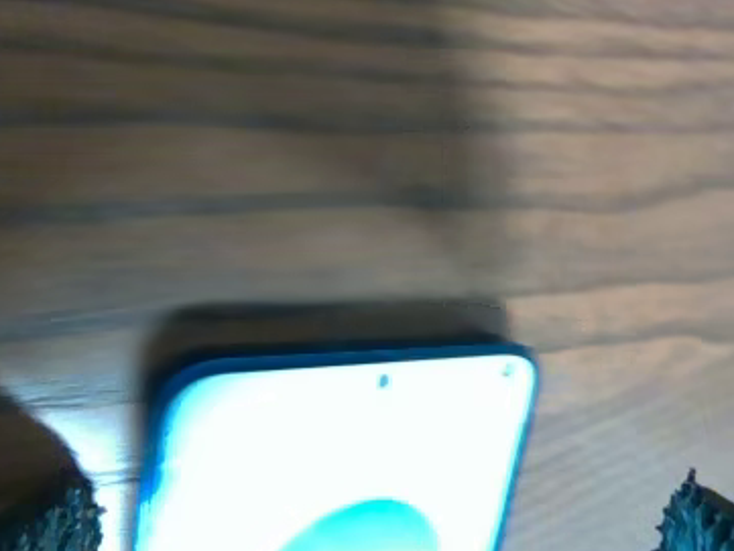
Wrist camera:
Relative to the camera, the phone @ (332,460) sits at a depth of eleven centimetres.
